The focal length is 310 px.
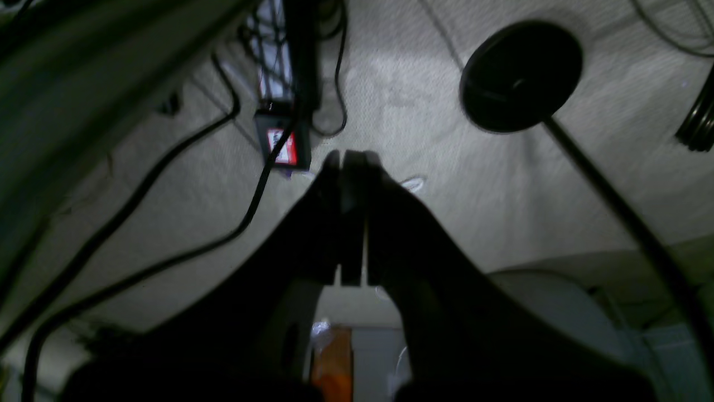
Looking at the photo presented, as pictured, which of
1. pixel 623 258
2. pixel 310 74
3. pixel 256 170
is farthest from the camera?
pixel 623 258

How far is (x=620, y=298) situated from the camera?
1311 mm

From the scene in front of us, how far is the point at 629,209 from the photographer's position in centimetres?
34.3

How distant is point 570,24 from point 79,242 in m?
1.411

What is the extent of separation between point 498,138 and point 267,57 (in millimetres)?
513

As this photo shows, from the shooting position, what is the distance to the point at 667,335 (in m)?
1.452

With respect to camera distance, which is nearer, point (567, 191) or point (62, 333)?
point (567, 191)

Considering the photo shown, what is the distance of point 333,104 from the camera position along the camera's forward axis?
0.628 metres

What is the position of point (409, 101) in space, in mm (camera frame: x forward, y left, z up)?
(624, -106, 203)

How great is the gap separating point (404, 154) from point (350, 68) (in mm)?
239

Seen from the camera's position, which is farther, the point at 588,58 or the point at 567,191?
the point at 567,191

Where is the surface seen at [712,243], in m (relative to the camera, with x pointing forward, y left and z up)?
(1.004, -1.194, -0.140)

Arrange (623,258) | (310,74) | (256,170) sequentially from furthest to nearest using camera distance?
(623,258) > (256,170) > (310,74)

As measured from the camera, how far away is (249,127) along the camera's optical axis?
0.665 m

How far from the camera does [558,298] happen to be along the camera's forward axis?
1055mm

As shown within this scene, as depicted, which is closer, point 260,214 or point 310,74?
point 310,74

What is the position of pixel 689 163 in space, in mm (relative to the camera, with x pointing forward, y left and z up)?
(748, -828, 94)

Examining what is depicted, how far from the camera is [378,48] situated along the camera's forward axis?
1.796 feet

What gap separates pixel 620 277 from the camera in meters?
1.167

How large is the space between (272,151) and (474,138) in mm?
444

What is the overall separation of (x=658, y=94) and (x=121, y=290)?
1.761 m

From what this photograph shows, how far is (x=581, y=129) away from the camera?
2.213 ft

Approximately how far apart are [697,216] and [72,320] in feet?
8.075
